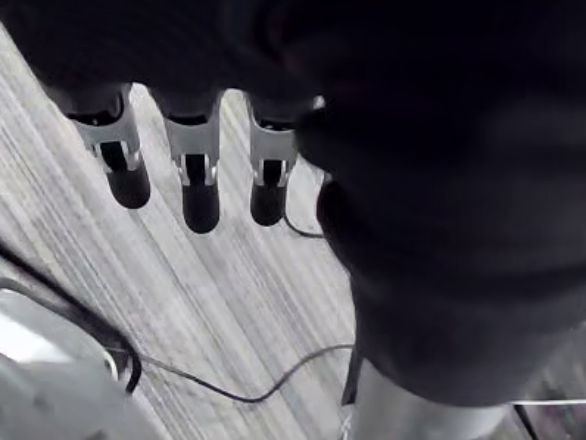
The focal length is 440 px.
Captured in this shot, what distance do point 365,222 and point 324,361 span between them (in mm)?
661

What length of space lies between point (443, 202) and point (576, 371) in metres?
1.164

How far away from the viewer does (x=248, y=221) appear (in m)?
0.693

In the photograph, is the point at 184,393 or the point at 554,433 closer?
the point at 184,393

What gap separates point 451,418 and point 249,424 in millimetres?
554

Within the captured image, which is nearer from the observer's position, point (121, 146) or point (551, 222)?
point (551, 222)

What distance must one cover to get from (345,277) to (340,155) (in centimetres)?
69.0

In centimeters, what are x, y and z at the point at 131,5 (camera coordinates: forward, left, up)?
(8.0, 2.8, 3.6)

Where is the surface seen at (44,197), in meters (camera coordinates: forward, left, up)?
(0.549, 0.313, 0.027)

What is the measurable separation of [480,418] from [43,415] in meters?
0.233

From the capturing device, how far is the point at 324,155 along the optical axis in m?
0.089

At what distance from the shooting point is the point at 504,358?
112 mm

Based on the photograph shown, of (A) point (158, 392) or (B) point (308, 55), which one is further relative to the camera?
(A) point (158, 392)

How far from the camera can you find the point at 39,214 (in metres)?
0.542

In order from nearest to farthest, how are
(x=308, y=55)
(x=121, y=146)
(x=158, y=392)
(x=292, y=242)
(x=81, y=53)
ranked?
(x=308, y=55), (x=81, y=53), (x=121, y=146), (x=158, y=392), (x=292, y=242)

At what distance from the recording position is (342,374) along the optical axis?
723 millimetres

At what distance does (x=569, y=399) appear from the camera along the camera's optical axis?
982 millimetres

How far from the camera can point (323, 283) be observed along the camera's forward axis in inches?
29.09

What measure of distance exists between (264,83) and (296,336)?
0.630 meters

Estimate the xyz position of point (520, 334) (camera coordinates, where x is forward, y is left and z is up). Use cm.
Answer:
(10.2, -5.0, -2.6)

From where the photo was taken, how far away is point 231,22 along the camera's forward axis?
8.0cm

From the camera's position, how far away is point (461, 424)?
14.7cm

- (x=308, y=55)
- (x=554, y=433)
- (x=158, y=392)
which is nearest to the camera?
(x=308, y=55)
